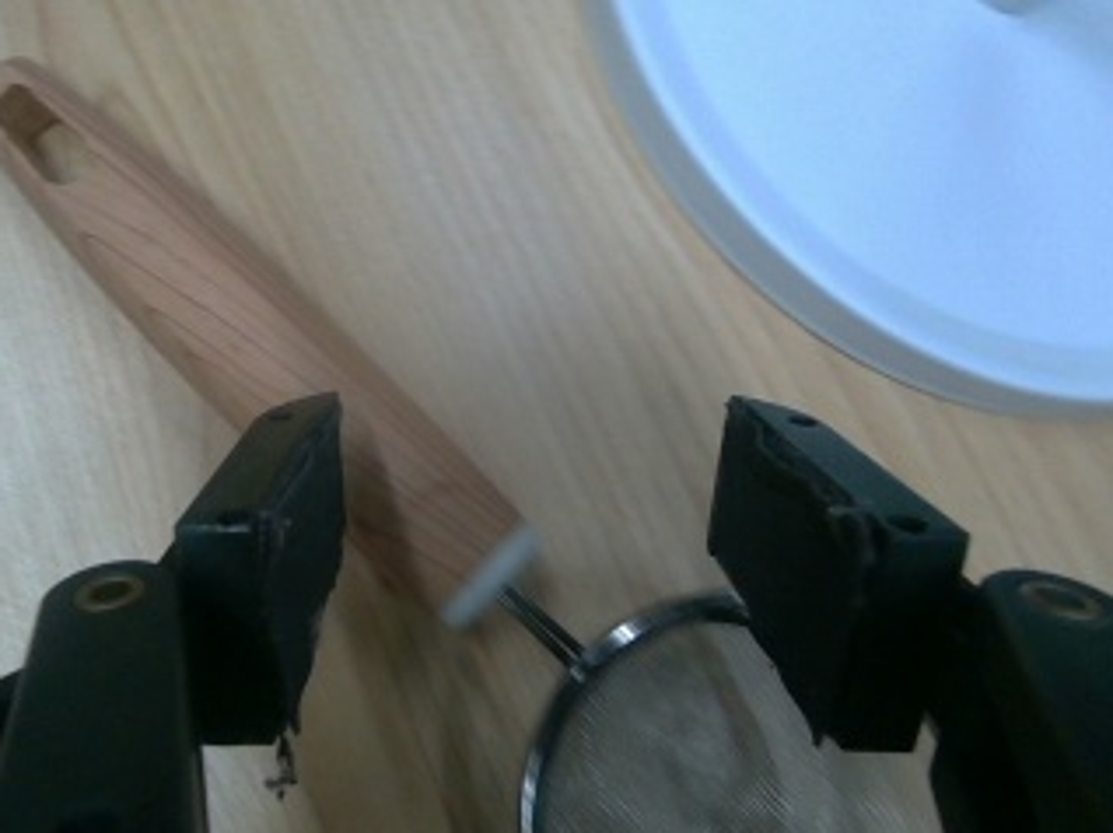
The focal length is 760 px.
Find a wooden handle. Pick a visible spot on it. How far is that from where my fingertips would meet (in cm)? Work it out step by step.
Where the fingertips would meet: at (513, 463), depth: about 11.2 cm
Wooden handle: at (250, 341), depth: about 12.1 cm
Ahead = object depth - fingertip depth = 12.1 - 11.2 = 0.9 cm
Right of the fingertips: about -4.1 cm
Down from the fingertips: about -1.9 cm
Total distance = sqrt(ahead^2 + right^2 + down^2) = sqrt(0.9^2 + (-4.1)^2 + (-1.9)^2) = 4.6 cm
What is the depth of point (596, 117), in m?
0.168
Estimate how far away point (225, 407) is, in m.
0.124
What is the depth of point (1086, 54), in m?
0.185
